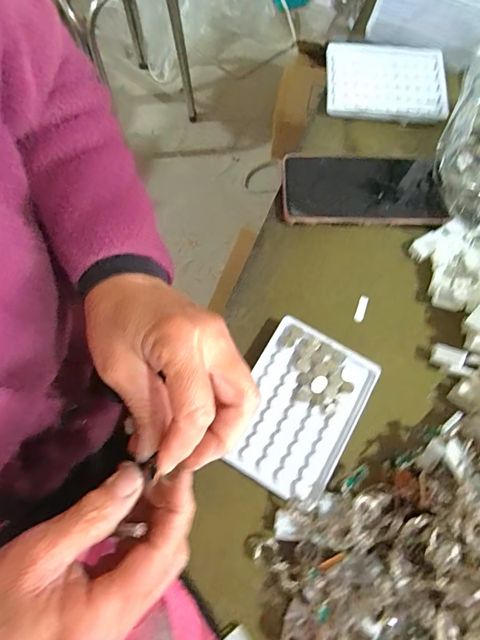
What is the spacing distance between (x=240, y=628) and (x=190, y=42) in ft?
5.411

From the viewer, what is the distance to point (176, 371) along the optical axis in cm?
20.6

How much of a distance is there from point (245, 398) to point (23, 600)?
0.146 metres

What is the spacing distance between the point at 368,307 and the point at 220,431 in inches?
8.19

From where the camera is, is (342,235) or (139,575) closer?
(139,575)

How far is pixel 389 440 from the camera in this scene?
1.080 ft

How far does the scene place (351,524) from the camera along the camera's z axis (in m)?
0.272

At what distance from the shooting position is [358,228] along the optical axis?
0.388 m

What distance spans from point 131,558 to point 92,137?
26.8 centimetres

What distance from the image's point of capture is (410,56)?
0.444 meters

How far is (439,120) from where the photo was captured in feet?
1.378

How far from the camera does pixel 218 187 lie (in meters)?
1.287

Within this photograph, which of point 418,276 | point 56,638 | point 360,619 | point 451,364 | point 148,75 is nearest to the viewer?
point 56,638

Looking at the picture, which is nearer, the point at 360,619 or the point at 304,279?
the point at 360,619

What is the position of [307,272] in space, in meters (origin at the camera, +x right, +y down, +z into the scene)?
(0.066, -0.047, 0.379)

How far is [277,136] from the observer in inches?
48.35

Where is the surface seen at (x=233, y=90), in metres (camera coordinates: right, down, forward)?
(-0.023, -0.805, 1.358)

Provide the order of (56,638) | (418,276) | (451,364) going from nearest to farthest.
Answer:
(56,638)
(451,364)
(418,276)

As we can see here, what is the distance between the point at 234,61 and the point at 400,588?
161.1cm

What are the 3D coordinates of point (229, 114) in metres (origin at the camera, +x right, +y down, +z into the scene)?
(-0.036, -0.707, 1.332)

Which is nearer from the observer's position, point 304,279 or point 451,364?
point 451,364

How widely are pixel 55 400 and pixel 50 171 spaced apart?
0.677 feet

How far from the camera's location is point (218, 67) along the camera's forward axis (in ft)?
4.612
